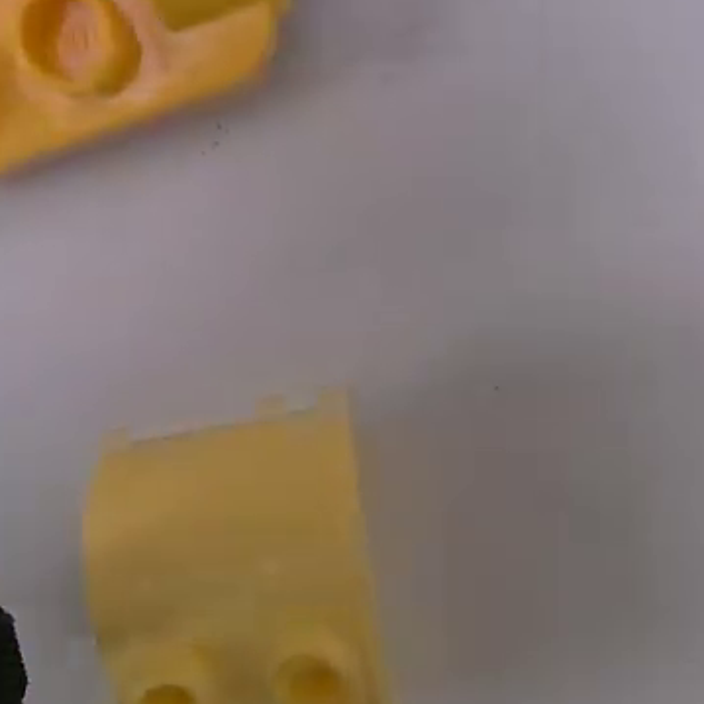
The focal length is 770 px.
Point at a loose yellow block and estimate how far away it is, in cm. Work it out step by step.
Location: (234, 561)
Endpoints: (98, 650), (374, 605)
Size in pixels = sqrt((374 - 98)^2 + (650 - 605)^2) = 280 px
Actual size ≈ 3.1 cm
Distance from the camera = focal length * actual size / size in pixels = 770 * 3.1 / 280 = 8.5 cm
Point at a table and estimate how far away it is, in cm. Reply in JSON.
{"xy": [616, 259], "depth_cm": 9.5}
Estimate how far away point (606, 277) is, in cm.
9.6
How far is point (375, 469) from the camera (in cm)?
10.1
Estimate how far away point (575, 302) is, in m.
0.10
